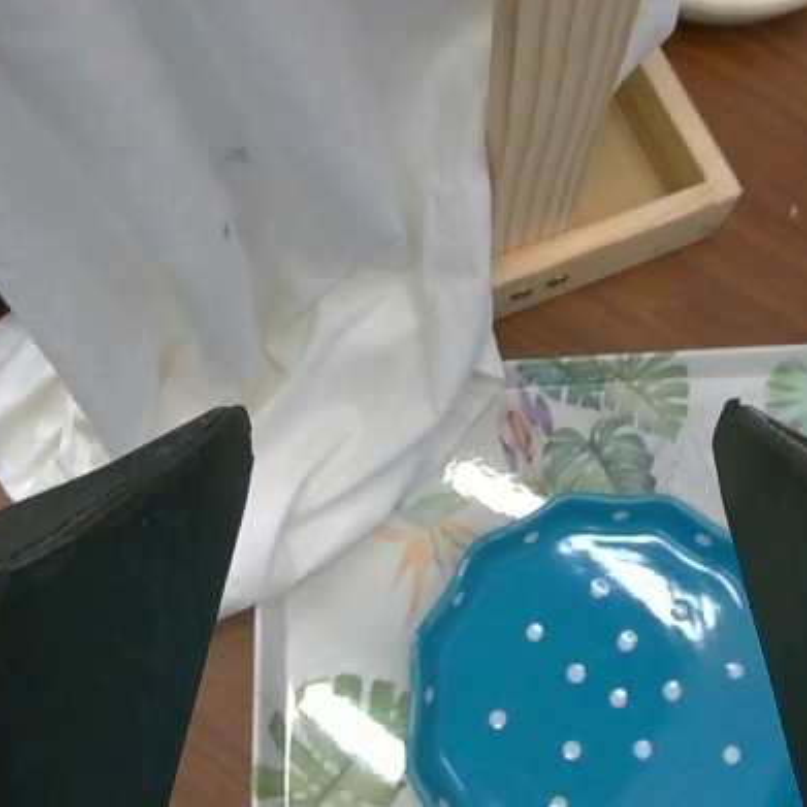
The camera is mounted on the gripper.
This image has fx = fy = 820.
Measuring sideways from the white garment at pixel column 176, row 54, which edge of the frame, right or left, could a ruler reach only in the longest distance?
Right

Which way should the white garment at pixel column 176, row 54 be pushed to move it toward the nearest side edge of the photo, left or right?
Left

